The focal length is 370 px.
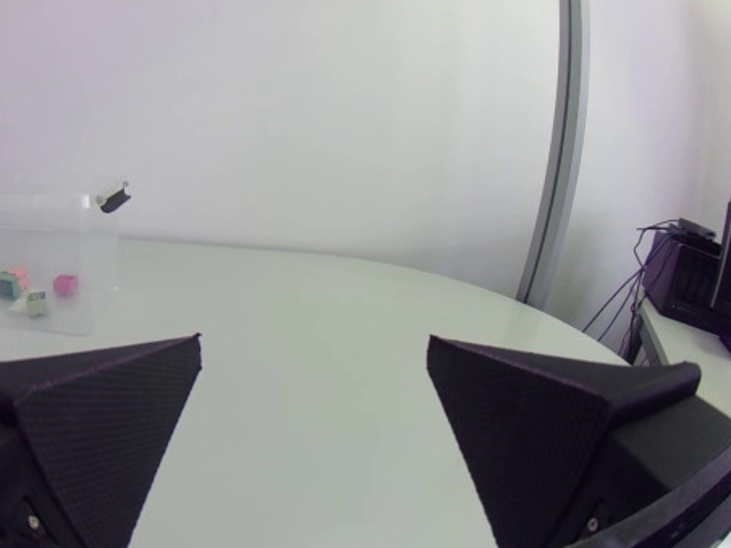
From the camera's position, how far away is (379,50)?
694 mm

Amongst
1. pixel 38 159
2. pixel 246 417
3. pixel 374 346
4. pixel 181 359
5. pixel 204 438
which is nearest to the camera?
pixel 181 359

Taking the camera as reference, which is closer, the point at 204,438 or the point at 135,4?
the point at 204,438

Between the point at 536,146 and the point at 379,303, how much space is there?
2.095 ft

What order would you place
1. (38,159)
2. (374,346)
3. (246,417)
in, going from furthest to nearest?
(38,159)
(374,346)
(246,417)

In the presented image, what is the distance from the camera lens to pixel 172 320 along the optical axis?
43.4cm

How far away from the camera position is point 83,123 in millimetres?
580

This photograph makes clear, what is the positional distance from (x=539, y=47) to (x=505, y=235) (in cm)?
52.8

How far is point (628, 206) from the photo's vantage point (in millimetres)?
1039

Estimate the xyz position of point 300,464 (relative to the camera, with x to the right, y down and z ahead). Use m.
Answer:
(-0.050, 0.159, 0.272)

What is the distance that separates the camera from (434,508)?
0.813ft

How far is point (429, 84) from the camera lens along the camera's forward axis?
2.453ft

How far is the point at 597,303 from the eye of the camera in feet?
3.773

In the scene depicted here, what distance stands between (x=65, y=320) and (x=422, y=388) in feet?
1.426

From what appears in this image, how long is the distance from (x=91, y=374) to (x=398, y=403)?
0.356 metres

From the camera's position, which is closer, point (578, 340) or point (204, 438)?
point (204, 438)

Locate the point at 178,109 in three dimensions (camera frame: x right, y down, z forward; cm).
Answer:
(-38.1, -34.2, 63.6)

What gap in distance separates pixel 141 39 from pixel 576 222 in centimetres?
124.7

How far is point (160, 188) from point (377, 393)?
0.625 metres

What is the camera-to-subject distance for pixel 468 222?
0.896 m

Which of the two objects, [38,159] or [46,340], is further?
[38,159]

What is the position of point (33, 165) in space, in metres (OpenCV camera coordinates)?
(-0.769, -0.246, 0.569)

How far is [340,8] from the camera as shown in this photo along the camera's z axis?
0.638 metres
